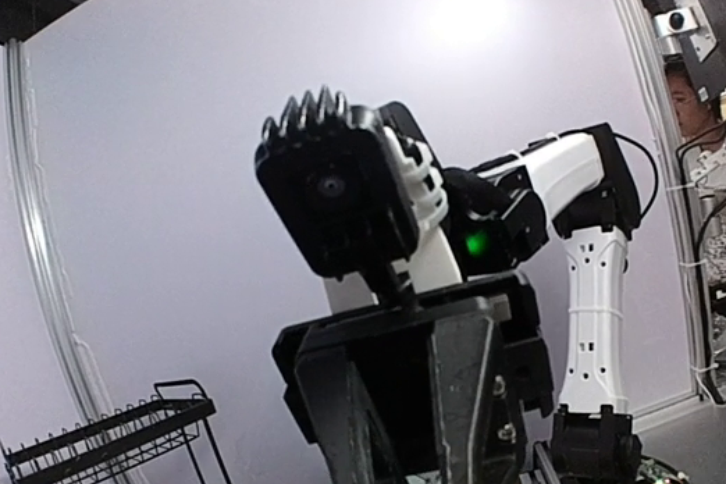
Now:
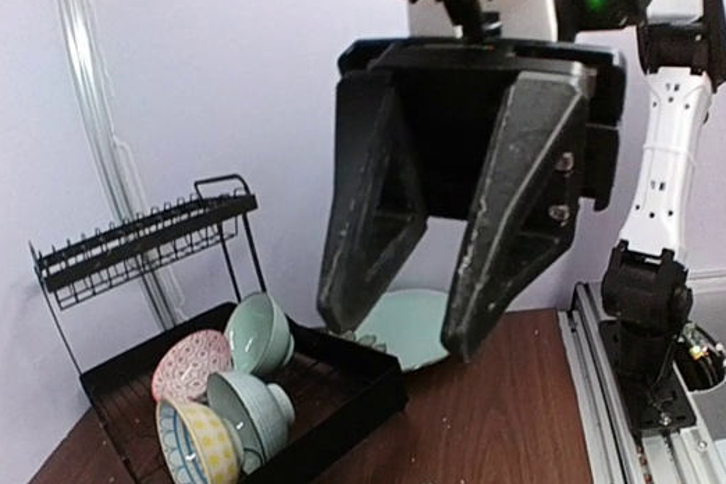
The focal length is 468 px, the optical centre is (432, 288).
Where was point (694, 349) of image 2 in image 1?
[657, 483]
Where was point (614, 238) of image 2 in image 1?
[562, 394]
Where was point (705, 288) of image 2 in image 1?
[660, 420]
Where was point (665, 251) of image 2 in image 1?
[603, 406]
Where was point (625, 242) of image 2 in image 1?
[565, 406]
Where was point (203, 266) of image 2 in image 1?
[170, 465]
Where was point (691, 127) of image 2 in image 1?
[611, 282]
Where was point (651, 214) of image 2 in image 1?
[585, 375]
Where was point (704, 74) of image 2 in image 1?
[614, 229]
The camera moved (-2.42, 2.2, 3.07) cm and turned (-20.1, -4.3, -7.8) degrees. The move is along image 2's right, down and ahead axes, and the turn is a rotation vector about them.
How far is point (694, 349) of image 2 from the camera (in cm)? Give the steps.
Same point in image 1: (657, 483)
Lens distortion: too large to triangulate
Estimated depth ~ 49.5 cm
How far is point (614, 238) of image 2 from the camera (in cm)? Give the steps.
Same point in image 1: (562, 394)
Lens distortion: too large to triangulate
Estimated depth ~ 63.6 cm
